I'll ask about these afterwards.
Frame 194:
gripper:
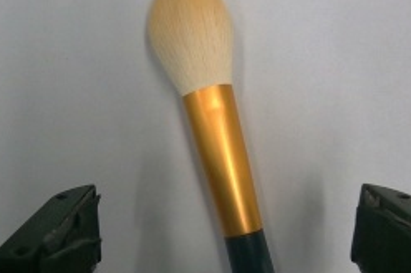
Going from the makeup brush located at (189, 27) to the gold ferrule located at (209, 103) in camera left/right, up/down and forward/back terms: 0.006 m to the right, 0.024 m down and 0.000 m back.
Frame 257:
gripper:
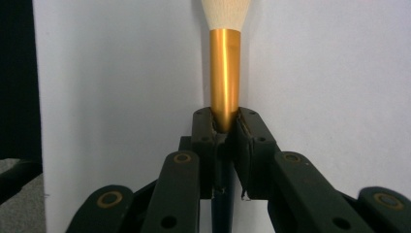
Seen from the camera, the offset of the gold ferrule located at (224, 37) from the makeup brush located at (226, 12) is 0.001 m to the left, 0.009 m down and 0.002 m forward.
